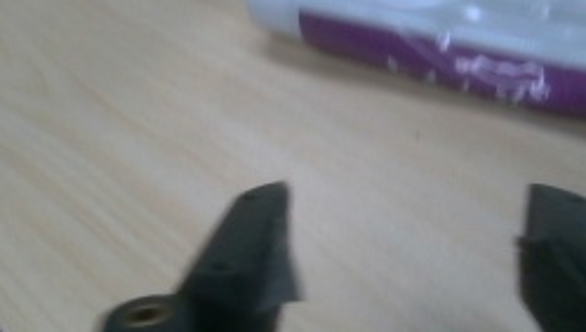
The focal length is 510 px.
<question>Report the depth value at the tube near (556, 50). Answer in a sentence.</question>
<answer>The camera is 0.140m from the tube near (556, 50).</answer>
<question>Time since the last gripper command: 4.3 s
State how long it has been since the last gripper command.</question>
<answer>4.3 s</answer>
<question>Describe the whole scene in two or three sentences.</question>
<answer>The blurry photo looks down at a light wood-grained tabletop. Two black gripper fingers stand apart at the bottom, with nothing between them. At the top right lies a long, pale, shiny item with a purple band and white markings, partly out of view.</answer>
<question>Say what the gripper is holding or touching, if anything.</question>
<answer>The gripper isn't holding anything; its fingers are open and empty.</answer>
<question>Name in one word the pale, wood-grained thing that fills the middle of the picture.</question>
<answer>Table</answer>
<question>Measure the point at (45, 135) to the tube near (556, 50), straight line. Answer in a sentence.</question>
<answer>My estimate is 0.177m.</answer>
